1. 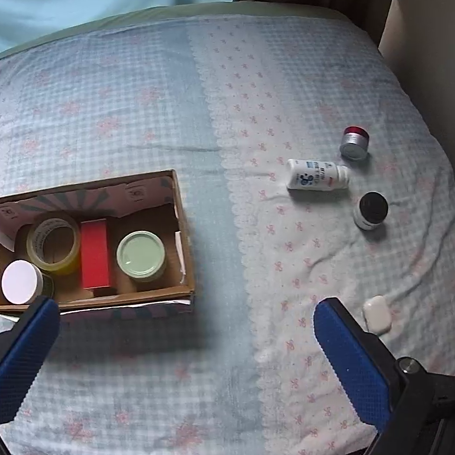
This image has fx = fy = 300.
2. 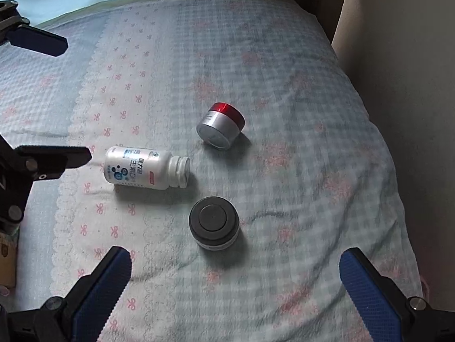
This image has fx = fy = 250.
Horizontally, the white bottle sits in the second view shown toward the left.
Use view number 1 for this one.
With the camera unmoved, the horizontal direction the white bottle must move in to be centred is left.
